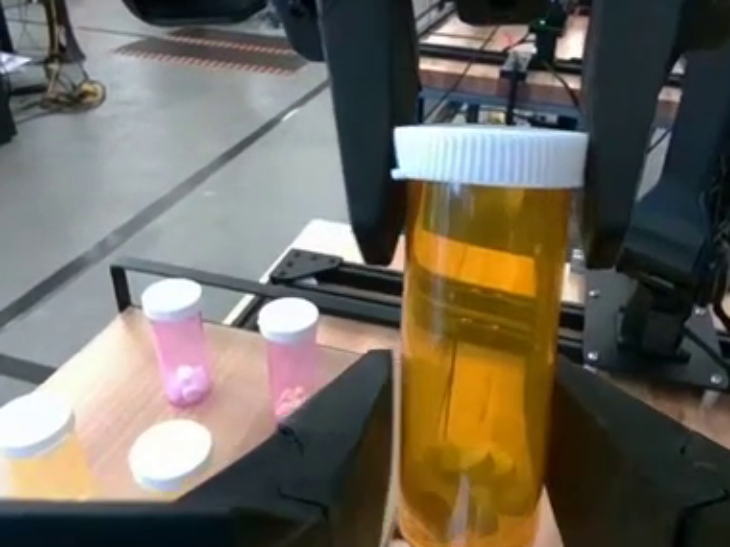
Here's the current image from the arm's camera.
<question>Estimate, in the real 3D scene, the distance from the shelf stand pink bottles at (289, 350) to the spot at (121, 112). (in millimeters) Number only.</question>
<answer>3798</answer>
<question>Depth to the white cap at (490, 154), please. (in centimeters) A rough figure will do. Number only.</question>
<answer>8</answer>
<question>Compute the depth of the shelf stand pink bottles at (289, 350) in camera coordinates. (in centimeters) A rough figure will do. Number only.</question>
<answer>29</answer>
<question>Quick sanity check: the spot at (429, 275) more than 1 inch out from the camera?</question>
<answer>yes</answer>
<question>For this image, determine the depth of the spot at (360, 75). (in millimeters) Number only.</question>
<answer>105</answer>
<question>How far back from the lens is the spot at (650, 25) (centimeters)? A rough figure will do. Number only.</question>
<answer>10</answer>
